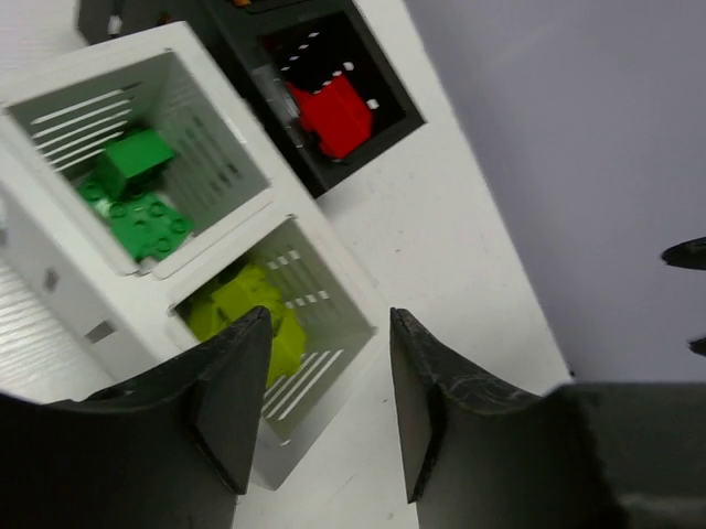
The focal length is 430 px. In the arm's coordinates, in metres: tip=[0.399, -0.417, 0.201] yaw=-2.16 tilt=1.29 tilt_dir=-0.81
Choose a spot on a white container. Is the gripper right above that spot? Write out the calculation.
White container: at (152, 77)
Going straight down, the gripper lands at: (174, 364)
Error right in the image ≈ -0.060 m
Error up in the image ≈ 0.116 m
Image right, in the arm's axes = (cos(yaw), sin(yaw)) = (cos(-2.16), sin(-2.16)) = (-0.556, -0.831)
Image up, in the arm's axes = (-sin(yaw), cos(yaw)) = (0.831, -0.556)
Move = error right × image right + error up × image up = -0.060 × (-0.556, -0.831) + 0.116 × (0.831, -0.556) = (0.130, -0.015) m
Goal = tip + move = (0.399, -0.417) + (0.130, -0.015) = (0.529, -0.432) m
Distance to move = √(0.130² + (-0.015)²) = 0.131 m
Lined up (within 0.02 m)? 0.131 ≥ 0.02, so no
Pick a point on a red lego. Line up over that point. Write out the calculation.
Red lego: at (334, 112)
Going straight down, the gripper lands at: (174, 364)
Error right in the image ≈ 0.016 m
Error up in the image ≈ 0.107 m
Image right, in the arm's axes = (cos(yaw), sin(yaw)) = (cos(-2.16), sin(-2.16)) = (-0.556, -0.831)
Image up, in the arm's axes = (-sin(yaw), cos(yaw)) = (0.831, -0.556)
Move = error right × image right + error up × image up = 0.016 × (-0.556, -0.831) + 0.107 × (0.831, -0.556) = (0.080, -0.073) m
Goal = tip + move = (0.399, -0.417) + (0.080, -0.073) = (0.479, -0.490) m
Distance to move = √(0.080² + (-0.073)²) = 0.108 m
Lined up before moving (within 0.02 m)? 0.108 ≥ 0.02, so no
